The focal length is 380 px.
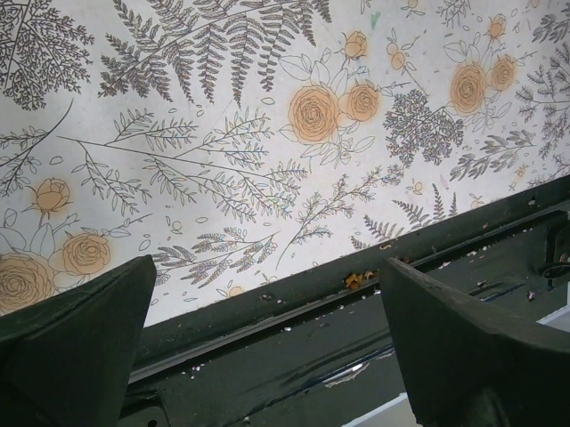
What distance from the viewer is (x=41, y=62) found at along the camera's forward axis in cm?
19.6

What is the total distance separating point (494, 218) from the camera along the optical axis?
0.40m

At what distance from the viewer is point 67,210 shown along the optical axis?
0.711ft

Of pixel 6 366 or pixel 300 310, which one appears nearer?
pixel 6 366

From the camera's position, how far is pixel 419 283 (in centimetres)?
11.2

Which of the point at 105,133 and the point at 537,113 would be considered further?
the point at 537,113

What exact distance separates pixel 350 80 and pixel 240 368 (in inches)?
9.02

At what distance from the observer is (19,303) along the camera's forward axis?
0.711 ft

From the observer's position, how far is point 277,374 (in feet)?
1.00

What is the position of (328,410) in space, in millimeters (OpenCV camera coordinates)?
(38, 173, 334)

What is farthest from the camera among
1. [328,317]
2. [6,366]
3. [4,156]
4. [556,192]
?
[556,192]

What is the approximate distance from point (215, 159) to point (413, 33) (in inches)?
6.99

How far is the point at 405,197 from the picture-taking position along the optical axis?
1.053ft

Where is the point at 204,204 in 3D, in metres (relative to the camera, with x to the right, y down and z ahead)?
(-0.053, -0.006, 0.251)

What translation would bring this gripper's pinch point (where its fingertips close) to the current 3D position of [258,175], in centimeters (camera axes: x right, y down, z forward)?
(-1.0, -4.6, 11.3)

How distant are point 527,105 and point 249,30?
27.3 cm

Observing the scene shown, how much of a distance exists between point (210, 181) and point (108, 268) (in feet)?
0.28

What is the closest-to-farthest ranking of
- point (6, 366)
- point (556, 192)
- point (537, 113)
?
point (6, 366), point (537, 113), point (556, 192)

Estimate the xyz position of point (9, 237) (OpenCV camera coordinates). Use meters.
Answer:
(-0.155, 0.014, 0.207)

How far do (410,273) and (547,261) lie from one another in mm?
391

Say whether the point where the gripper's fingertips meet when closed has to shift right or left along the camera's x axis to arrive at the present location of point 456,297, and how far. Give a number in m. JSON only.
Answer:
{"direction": "right", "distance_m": 0.053}

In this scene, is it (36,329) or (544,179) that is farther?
(544,179)

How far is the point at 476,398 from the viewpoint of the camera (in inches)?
3.16

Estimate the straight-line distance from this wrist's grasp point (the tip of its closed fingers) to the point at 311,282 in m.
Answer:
0.18

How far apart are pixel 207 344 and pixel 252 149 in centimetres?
15.2

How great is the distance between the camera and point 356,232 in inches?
12.12

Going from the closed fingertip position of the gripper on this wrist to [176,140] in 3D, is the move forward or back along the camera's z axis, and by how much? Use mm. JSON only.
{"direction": "forward", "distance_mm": 85}
